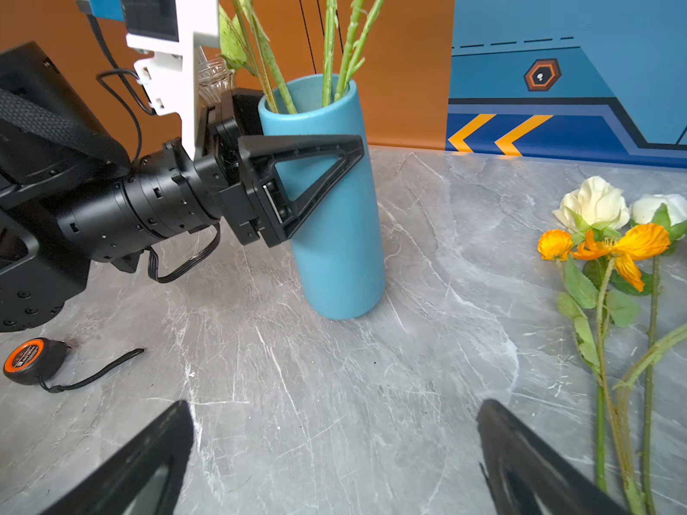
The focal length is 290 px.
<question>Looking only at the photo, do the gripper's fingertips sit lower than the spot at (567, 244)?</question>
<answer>Yes</answer>
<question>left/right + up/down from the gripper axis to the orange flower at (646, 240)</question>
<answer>Right by 11.5 in, then down by 1.0 in</answer>
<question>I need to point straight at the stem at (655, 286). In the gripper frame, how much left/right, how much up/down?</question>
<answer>Right by 12.8 in, then down by 3.0 in</answer>
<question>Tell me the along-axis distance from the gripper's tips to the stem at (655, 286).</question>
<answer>7.0 in</answer>
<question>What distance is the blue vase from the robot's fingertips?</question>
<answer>6.8 in</answer>
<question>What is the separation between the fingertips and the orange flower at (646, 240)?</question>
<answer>13.4 in</answer>
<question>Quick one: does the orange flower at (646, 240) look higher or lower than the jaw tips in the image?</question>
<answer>Higher</answer>
